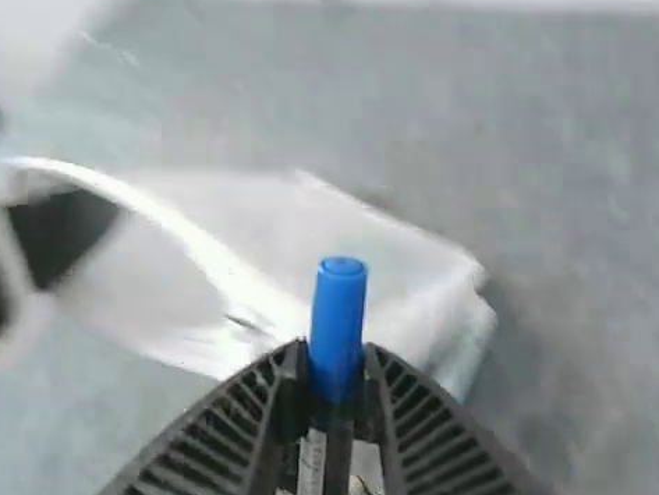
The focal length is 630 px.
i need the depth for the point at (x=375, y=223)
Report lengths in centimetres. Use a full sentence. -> From the look of it, the point at (x=375, y=223) is 40.1 cm from the camera.
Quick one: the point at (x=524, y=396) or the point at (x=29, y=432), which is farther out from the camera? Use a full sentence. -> Of the point at (x=29, y=432) and the point at (x=524, y=396), the more remote from the camera is the point at (x=29, y=432).
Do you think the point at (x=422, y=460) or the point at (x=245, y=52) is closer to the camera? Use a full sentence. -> Of the point at (x=422, y=460) and the point at (x=245, y=52), the one in front from the camera's view is the point at (x=422, y=460).
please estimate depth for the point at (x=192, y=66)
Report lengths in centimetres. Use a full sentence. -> Looking through the camera, the point at (x=192, y=66) is about 61.0 cm away.
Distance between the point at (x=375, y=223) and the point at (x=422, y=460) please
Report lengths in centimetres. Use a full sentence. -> The segment joining the point at (x=375, y=223) and the point at (x=422, y=460) has a length of 31.0 cm.
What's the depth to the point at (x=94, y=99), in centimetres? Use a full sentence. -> Along the camera's viewing axis, the point at (x=94, y=99) is 63.6 cm out.
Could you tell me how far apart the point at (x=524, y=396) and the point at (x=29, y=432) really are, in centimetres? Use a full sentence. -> Going straight from the point at (x=524, y=396) to the point at (x=29, y=432) covers 29.9 cm.
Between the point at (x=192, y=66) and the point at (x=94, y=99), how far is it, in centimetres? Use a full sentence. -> The point at (x=192, y=66) lies at a distance from the point at (x=94, y=99) of about 10.7 cm.
